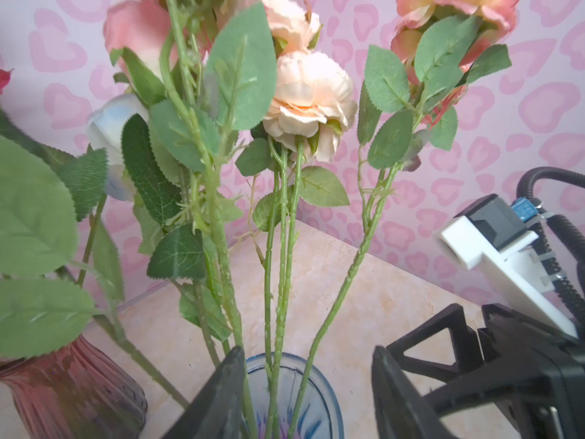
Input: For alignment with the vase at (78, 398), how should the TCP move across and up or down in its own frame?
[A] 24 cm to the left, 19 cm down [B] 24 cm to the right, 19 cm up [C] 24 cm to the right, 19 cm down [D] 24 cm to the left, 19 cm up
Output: [A]
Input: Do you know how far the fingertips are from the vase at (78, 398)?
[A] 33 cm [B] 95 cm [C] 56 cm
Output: [A]
